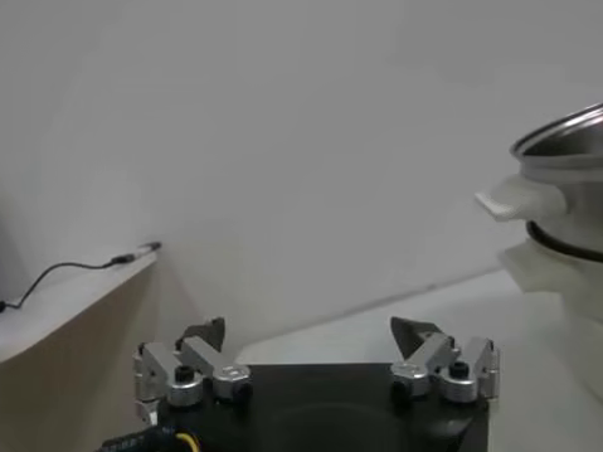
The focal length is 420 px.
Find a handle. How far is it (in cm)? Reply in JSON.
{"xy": [528, 200], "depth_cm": 29.7}
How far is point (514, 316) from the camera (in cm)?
50.9
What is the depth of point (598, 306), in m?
0.291
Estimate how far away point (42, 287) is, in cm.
74.9
